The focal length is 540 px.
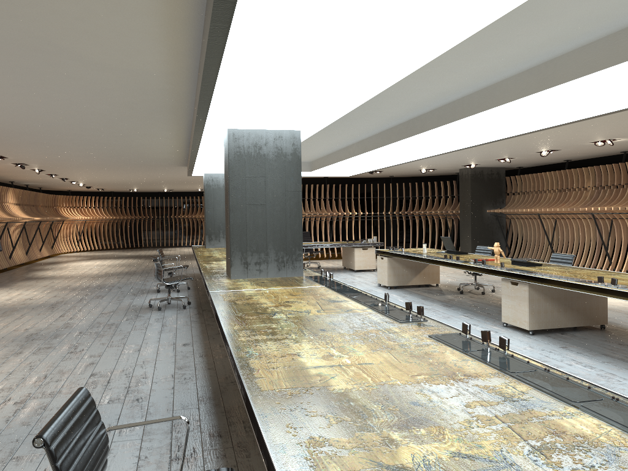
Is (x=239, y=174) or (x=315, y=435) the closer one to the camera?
(x=315, y=435)

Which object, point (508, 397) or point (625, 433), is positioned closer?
point (625, 433)

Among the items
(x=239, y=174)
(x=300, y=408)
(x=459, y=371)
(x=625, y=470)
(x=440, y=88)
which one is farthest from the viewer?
(x=239, y=174)

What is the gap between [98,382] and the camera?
195 inches

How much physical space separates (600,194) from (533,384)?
11.4m

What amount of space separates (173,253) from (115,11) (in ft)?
64.8

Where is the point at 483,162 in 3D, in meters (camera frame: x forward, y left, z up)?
(14.09, -4.39, 1.64)

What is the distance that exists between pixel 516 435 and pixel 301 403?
31.6 inches

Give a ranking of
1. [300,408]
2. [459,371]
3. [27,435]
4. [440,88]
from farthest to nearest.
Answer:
[440,88] → [27,435] → [459,371] → [300,408]

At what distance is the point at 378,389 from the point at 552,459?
821 mm

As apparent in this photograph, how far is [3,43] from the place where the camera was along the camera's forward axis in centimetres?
394

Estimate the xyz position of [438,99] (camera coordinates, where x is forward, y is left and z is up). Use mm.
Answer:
(6079, -1388, 1421)

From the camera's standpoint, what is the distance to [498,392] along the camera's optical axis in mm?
2260

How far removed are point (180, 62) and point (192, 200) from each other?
83.7 feet

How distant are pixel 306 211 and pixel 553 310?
1198 cm

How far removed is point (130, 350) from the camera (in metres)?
6.14

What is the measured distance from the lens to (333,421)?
1.98 metres

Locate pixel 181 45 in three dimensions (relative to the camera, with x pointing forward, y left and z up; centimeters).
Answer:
(407, 99, 135)

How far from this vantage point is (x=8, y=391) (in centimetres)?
474

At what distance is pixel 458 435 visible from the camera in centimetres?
184

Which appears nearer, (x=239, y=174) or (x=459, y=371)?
(x=459, y=371)

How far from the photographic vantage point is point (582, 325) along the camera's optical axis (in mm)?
6738

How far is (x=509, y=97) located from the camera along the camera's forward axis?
203 inches
